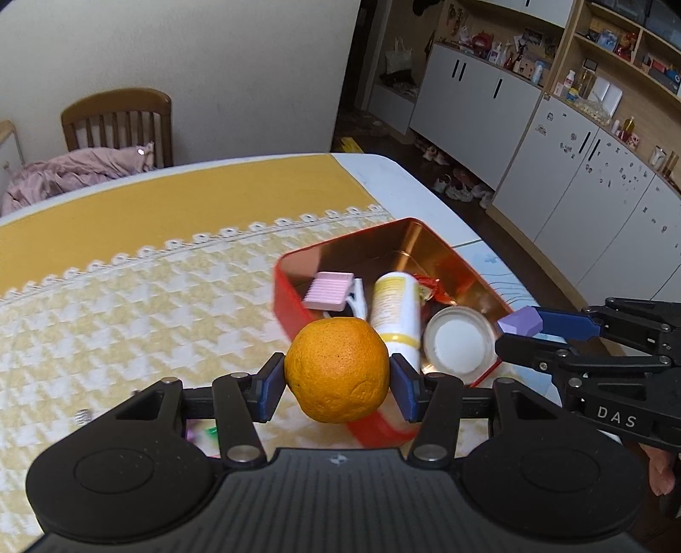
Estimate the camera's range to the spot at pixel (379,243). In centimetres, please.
35.3

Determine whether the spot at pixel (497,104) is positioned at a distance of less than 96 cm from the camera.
no

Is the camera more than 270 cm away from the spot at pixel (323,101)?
no

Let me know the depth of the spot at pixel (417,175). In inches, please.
86.5

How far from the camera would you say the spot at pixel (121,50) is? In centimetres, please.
62.1

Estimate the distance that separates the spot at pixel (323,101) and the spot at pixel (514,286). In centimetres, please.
110.7

